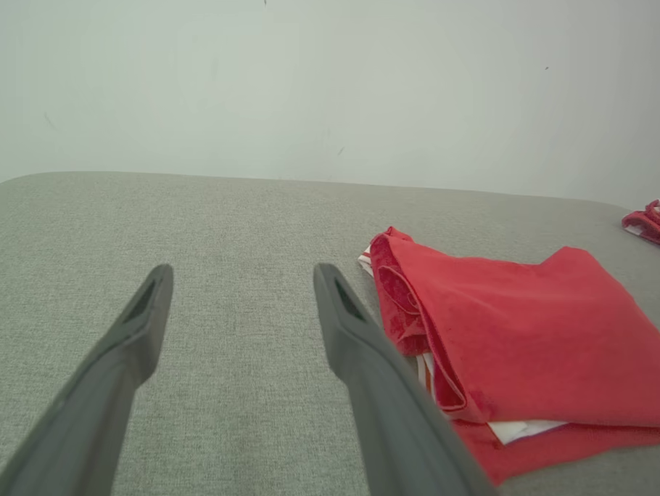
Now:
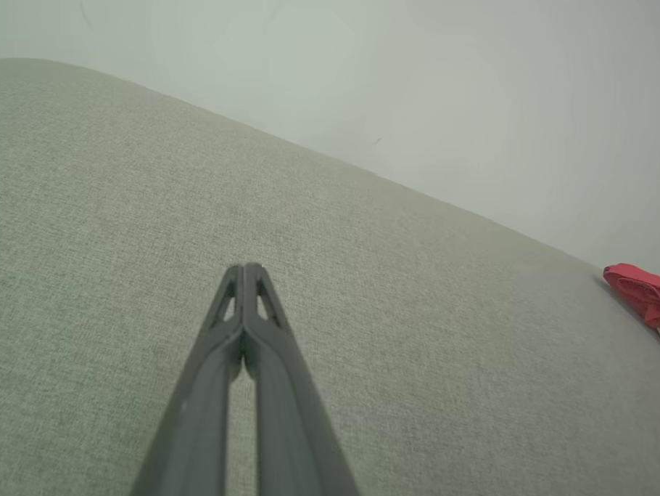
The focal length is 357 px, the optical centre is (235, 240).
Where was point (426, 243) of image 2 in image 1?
hidden
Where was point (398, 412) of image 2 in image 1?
hidden
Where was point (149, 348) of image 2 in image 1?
[174, 394]
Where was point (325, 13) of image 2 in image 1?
[256, 60]
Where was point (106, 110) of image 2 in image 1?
[92, 205]
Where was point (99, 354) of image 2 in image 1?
[135, 409]
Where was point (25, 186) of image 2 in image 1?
[42, 292]
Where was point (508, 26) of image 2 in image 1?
[418, 19]
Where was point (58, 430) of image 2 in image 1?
[117, 479]
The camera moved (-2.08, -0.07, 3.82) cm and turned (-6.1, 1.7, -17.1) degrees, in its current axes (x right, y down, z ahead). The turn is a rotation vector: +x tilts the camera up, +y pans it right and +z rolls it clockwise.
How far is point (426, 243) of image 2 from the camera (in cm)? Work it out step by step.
In image 1: hidden, so can't triangulate
Depth by eye: about 32.4 cm
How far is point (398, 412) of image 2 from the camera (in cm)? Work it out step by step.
In image 1: hidden, so can't triangulate
Depth by eye: about 18.3 cm
